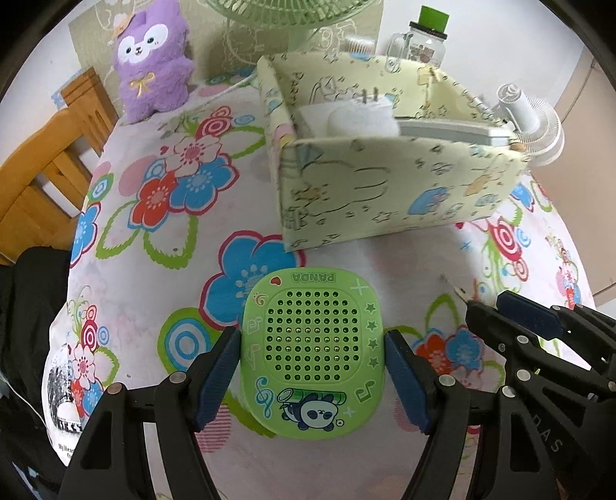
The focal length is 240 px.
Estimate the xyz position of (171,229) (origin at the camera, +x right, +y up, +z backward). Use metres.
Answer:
(-0.122, 0.034, -0.180)

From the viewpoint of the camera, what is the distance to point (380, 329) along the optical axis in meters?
0.115

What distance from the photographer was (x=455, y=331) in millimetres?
156

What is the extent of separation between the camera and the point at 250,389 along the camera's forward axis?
103mm

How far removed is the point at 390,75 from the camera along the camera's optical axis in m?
0.170

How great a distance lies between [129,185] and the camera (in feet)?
0.663

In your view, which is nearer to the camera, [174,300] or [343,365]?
[343,365]

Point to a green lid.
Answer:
[434,20]

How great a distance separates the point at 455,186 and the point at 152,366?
0.247 m

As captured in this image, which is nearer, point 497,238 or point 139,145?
point 497,238

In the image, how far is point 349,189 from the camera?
0.116 m

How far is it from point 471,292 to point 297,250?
151mm

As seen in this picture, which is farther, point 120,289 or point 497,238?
point 497,238

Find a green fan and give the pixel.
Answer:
(285, 15)

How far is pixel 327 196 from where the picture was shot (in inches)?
4.68

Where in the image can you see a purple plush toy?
(152, 65)

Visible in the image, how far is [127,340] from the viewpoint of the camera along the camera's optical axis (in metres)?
0.141

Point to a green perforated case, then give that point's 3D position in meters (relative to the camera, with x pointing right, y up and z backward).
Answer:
[314,384], at (0.002, -0.056, -0.104)

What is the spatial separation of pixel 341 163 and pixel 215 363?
101 millimetres

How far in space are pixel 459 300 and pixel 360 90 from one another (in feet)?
0.718

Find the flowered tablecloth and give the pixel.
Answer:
(153, 250)

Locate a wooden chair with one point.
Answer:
(46, 162)

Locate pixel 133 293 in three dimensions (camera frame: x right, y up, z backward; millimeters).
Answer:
(-148, -21, -157)
